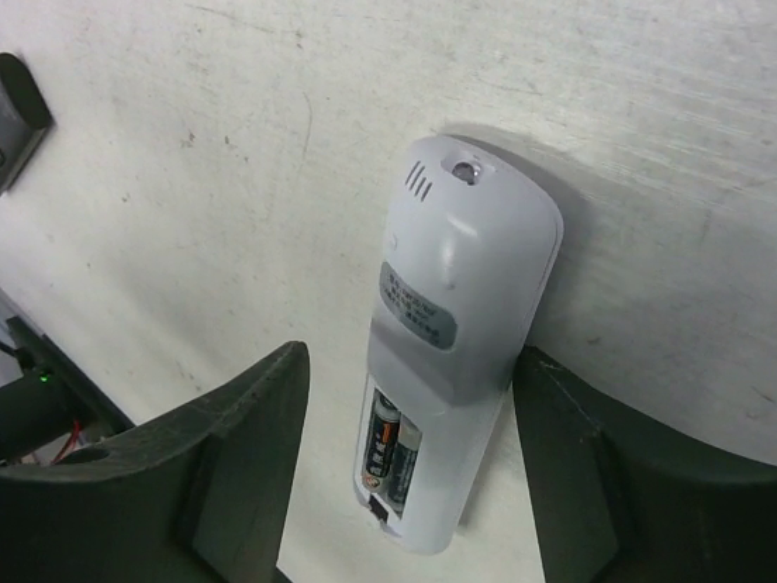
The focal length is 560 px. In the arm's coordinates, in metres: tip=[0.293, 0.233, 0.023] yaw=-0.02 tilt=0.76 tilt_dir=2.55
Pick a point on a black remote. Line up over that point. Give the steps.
Black remote: pixel (10, 121)
Where the gripper would land: (408, 357)
Gap right in the image ≈ -0.274 m
Gap up in the image ≈ 0.028 m
Image right, in the arm's axes = (cos(yaw), sin(yaw)) = (cos(-0.02), sin(-0.02)) = (1.000, -0.020)
Image up, in the arm's axes = (-sin(yaw), cos(yaw)) = (0.020, 1.000)
Move = gap right · image right + gap up · image up = -0.274 · (1.000, -0.020) + 0.028 · (0.020, 1.000) = (-0.273, 0.033) m
Goal = tip + move = (0.293, 0.233) + (-0.273, 0.033) = (0.020, 0.266) m
Distance to move = √((-0.273)² + 0.033²) = 0.275 m
Lined up already (within 0.02 m)? 0.275 ≥ 0.02, so no
